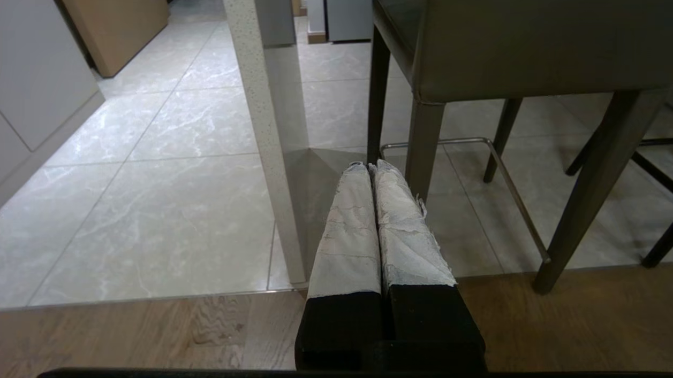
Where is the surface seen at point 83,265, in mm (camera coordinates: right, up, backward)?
(-717, -217, -979)

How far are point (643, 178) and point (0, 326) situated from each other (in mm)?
1931

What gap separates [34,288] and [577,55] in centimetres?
131.1

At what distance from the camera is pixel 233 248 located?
1003mm

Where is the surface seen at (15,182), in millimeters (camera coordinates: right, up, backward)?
(-1146, 25, -1237)

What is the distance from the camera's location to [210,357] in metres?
0.772

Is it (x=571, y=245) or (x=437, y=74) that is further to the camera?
(x=571, y=245)

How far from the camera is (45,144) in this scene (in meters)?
1.374

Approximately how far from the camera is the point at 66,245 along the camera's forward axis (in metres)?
1.036

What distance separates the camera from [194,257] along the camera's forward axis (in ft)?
3.219

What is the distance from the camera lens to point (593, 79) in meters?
0.487

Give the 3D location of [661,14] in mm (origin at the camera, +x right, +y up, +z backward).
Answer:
(406, 219, -431)

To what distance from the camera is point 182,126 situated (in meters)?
1.532

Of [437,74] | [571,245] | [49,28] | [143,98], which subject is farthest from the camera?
[143,98]

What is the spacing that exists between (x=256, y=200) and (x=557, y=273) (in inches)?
34.28

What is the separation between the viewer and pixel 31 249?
103.4 cm

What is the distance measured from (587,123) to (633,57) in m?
1.150

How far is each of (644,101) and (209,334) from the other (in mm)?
949

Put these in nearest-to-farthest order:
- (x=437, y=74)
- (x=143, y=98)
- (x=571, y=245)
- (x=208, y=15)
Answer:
1. (x=437, y=74)
2. (x=571, y=245)
3. (x=143, y=98)
4. (x=208, y=15)

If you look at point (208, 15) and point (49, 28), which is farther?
point (208, 15)

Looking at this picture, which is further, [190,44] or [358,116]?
[190,44]

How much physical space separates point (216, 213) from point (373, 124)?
567 millimetres

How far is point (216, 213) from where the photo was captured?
1.111 meters
